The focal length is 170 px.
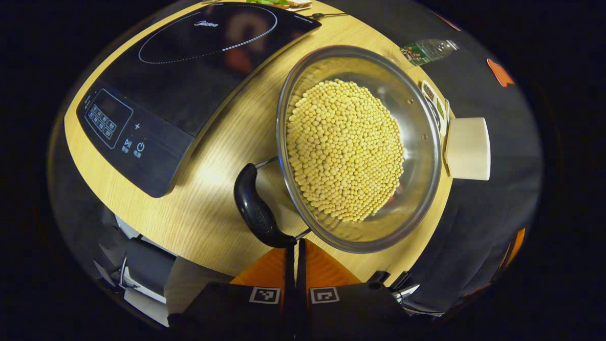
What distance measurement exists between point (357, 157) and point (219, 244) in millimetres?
210

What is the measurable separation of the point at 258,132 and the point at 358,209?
6.41 inches

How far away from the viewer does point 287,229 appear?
0.619 ft

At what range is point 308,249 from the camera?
12.0cm

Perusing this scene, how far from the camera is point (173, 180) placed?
0.105 meters

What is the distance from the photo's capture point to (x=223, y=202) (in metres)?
0.159

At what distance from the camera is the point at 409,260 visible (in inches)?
13.58

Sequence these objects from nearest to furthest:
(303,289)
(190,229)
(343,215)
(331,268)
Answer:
(303,289) < (331,268) < (190,229) < (343,215)

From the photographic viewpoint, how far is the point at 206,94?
4.19 inches

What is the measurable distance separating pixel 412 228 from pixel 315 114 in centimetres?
21.0

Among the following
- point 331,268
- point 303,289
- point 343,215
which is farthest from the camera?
point 343,215

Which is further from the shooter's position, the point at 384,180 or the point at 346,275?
the point at 384,180

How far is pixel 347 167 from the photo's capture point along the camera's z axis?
0.195m

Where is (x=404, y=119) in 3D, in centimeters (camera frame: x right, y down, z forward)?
(16.6, -9.4, 21.8)

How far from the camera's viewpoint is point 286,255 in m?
0.107

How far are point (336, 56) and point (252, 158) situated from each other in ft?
0.544

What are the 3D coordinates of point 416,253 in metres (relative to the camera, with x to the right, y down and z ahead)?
(0.360, 0.286, 0.356)

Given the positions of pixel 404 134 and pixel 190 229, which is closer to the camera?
pixel 190 229

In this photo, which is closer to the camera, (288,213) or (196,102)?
(196,102)

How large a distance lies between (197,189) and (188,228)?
5.6cm

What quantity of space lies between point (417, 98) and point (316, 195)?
0.754 feet

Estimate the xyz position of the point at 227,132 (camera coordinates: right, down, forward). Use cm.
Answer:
(-7.9, -4.6, 15.6)

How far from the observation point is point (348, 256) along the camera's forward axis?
229 millimetres
